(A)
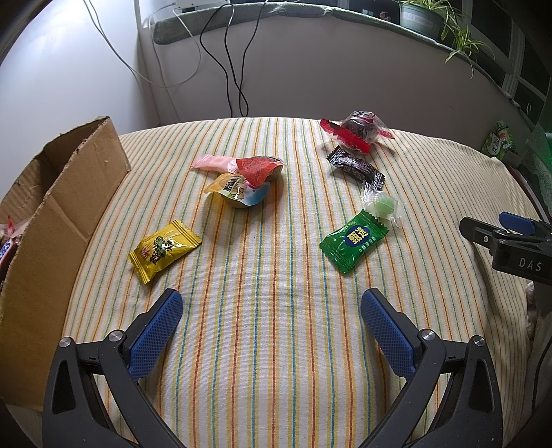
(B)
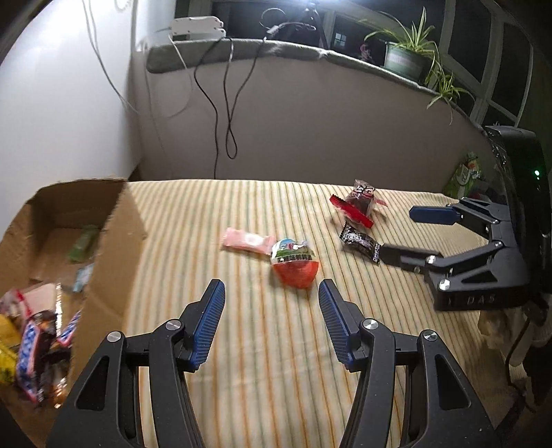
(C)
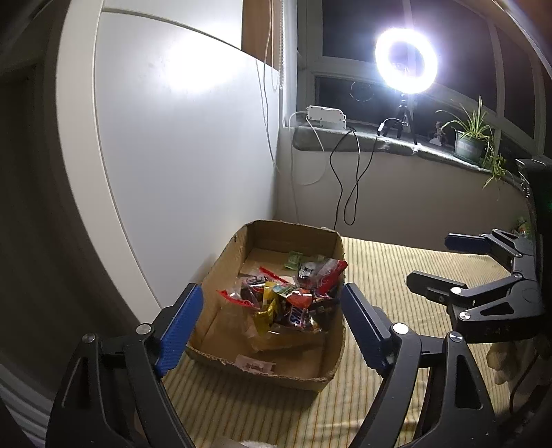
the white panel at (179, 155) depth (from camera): 9.1in
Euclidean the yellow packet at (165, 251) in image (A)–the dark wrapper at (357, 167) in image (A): 6.1in
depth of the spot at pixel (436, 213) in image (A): 5.7in
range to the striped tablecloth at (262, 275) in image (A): 4.6in
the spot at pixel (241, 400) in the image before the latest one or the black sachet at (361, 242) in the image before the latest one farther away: The black sachet at (361, 242) in the image before the latest one
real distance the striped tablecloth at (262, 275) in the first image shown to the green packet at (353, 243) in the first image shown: 2.3in
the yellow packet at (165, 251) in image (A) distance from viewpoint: 4.6in
